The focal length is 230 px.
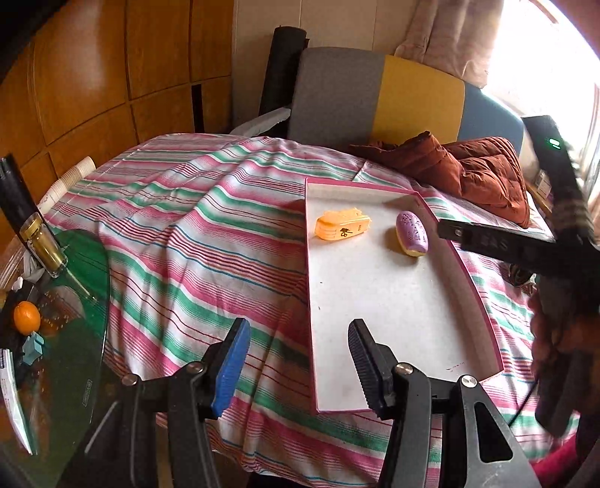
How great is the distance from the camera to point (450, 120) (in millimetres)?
679

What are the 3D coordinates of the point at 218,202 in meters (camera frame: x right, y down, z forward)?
(-0.120, -0.090, 0.325)

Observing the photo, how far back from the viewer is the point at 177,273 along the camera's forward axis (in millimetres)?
222

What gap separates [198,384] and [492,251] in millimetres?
165

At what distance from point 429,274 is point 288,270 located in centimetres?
17.1

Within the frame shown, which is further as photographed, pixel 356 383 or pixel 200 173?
pixel 200 173

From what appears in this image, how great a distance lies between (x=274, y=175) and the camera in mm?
389

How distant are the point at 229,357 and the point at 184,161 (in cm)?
51.0

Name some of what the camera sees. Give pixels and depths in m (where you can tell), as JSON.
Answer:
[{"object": "glass table", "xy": [56, 338]}, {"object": "purple toy", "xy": [411, 232], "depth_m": 0.259}]

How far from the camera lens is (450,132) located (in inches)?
27.88

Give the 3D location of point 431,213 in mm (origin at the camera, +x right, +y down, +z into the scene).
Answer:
(197, -73, 295)

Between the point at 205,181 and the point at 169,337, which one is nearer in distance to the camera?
the point at 169,337

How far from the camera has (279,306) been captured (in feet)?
0.705

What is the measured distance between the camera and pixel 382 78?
27.08 inches

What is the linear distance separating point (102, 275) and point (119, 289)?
57mm

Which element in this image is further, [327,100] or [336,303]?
[327,100]

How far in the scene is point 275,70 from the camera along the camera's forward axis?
2.734 ft

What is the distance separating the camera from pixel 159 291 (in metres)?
0.213
